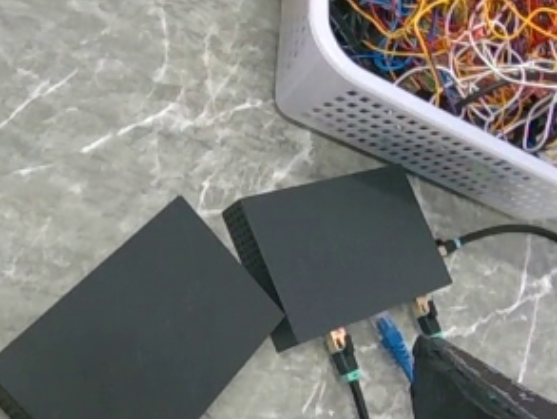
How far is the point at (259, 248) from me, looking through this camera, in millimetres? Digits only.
470
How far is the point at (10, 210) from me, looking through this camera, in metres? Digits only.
0.411
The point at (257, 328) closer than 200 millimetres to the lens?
No.
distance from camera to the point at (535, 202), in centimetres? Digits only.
62.0
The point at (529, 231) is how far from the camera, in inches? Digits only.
26.9
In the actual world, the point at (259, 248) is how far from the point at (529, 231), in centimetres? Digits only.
31.8
